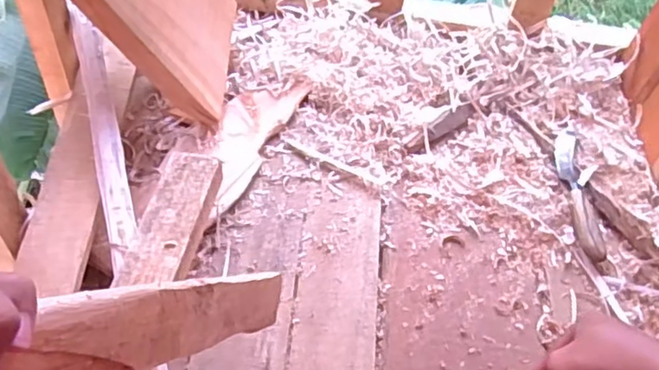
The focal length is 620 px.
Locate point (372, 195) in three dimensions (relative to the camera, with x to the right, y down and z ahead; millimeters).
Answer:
(50, 13, 717)

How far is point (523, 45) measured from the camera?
842 millimetres

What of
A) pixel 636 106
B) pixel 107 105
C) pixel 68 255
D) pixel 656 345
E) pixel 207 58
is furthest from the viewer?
pixel 636 106

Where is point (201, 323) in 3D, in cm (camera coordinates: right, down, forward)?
(-7.9, 8.6, 38.3)

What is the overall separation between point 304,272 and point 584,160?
38.6 cm

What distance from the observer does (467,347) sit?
62.1 cm

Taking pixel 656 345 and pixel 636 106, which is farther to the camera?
pixel 636 106

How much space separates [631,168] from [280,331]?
0.491 m

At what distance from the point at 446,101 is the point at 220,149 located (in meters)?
0.298

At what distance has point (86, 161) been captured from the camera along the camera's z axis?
63.7 centimetres

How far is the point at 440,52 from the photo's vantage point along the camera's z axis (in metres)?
0.842

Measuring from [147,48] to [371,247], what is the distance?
311mm

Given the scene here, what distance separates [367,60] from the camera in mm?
816

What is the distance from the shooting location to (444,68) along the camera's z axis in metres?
0.823

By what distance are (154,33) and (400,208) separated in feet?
1.084

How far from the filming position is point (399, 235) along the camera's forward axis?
695 mm

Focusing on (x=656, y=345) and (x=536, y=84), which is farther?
(x=536, y=84)

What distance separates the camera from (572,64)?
0.848 metres

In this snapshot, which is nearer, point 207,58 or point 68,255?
point 68,255

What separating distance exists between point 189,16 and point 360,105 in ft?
0.754

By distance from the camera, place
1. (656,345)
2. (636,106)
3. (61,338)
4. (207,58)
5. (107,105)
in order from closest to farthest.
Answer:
1. (61,338)
2. (656,345)
3. (107,105)
4. (207,58)
5. (636,106)

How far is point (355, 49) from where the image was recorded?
82.4cm

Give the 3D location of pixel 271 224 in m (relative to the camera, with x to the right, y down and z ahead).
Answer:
(-0.064, 0.044, 0.686)
